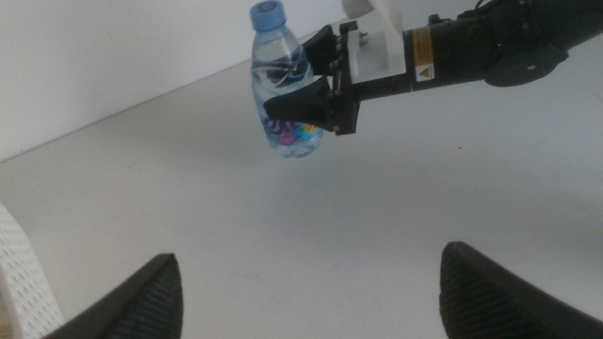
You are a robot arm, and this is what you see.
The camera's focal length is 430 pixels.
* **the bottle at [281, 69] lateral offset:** 2 centimeters left
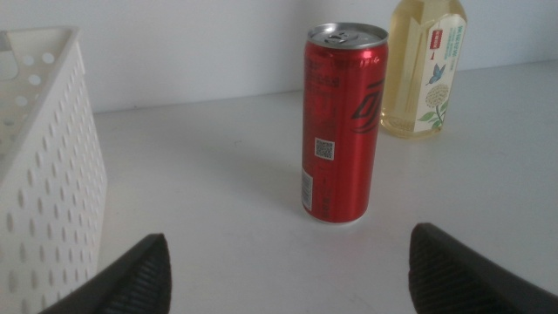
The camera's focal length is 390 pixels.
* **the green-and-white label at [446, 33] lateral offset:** 16 centimeters right
